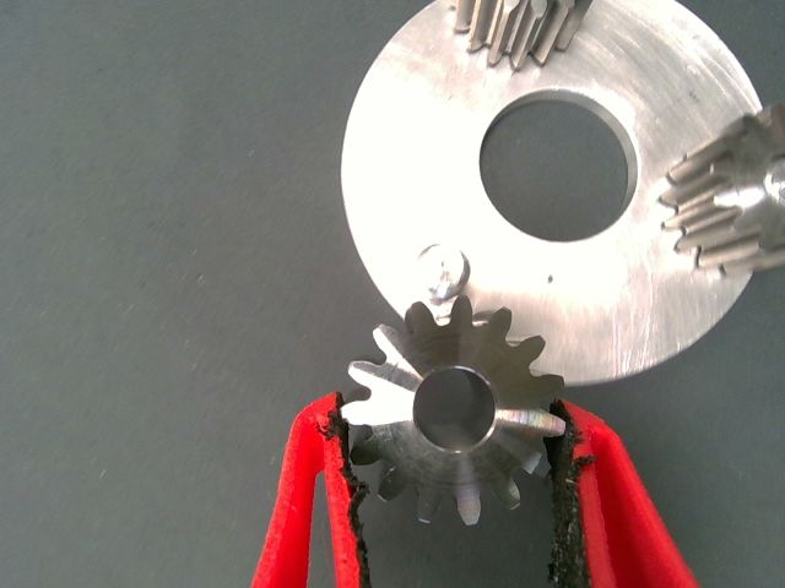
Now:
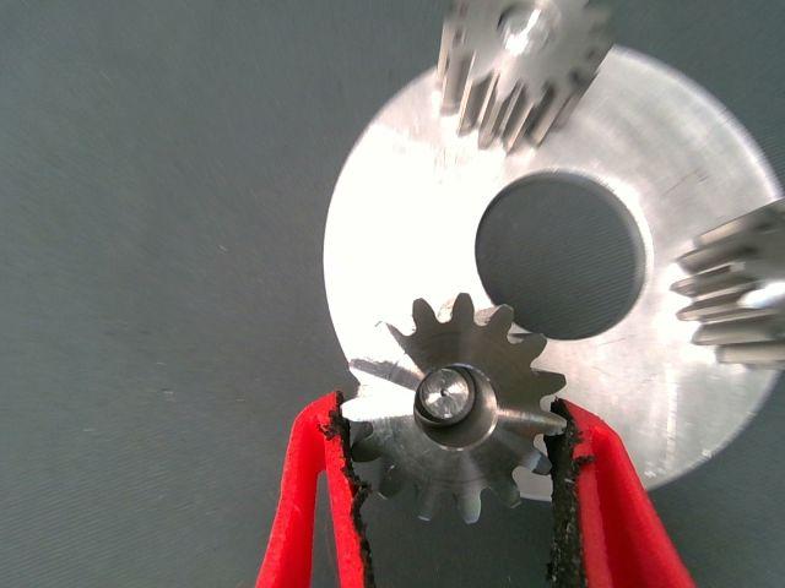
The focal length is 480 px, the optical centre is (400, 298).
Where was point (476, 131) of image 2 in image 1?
[485, 49]
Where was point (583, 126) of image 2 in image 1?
[585, 48]
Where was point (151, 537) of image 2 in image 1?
[188, 403]
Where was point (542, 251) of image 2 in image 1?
[542, 165]
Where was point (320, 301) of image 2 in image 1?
[339, 204]
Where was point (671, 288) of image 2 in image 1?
[658, 200]
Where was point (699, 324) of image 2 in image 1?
[682, 232]
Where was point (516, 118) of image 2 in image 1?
[522, 35]
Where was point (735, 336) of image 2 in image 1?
[710, 237]
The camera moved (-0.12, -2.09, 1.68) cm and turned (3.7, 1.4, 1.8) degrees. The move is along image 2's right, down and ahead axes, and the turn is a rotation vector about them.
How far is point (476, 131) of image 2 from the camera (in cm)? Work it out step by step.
Same point in image 1: (485, 49)
Lens distortion: small
With the camera's turn undone = (485, 49) rotated by (-3.7, -1.4, -1.8) degrees = (463, 86)
Shift in y = 86 - 131 = -45 px
Pixels from centre = 86 - 298 = -212 px
Depth = (focal length * move down - pixels from centre * move ahead) / shift = (480 * (-2.09) - (-212) * 1.68) / (-45) = (-1003.2 - (-356.16)) / (-45) = -647.04 / (-45) = 14.4 cm
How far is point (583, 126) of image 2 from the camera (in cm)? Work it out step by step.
Same point in image 1: (585, 48)
Lens distortion: small
With the camera's turn undone = (585, 48) rotated by (-3.7, -1.4, -1.8) degrees = (559, 83)
Shift in y = 83 - 126 = -43 px
Pixels from centre = 83 - 298 = -215 px
Depth = (focal length * move down - pixels from centre * move ahead) / shift = (480 * (-2.09) - (-215) * 1.68) / (-43) = (-1003.2 - (-361.2)) / (-43) = -642 / (-43) = 14.9 cm
